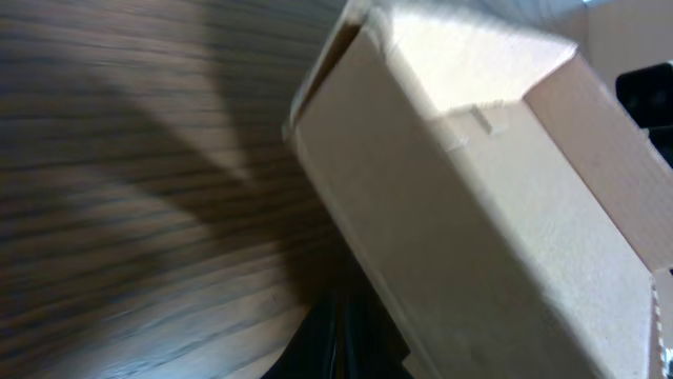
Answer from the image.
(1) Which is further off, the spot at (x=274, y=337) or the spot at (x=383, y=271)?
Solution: The spot at (x=274, y=337)
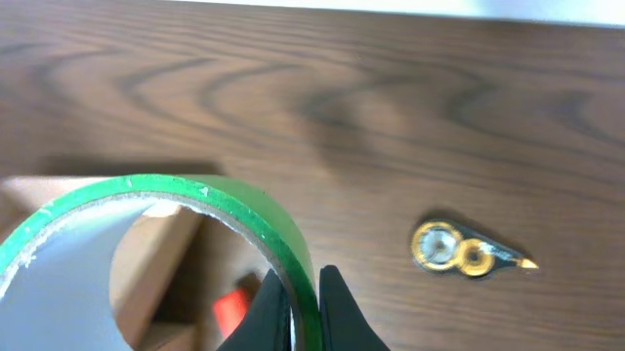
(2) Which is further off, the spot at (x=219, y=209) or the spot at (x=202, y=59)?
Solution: The spot at (x=202, y=59)
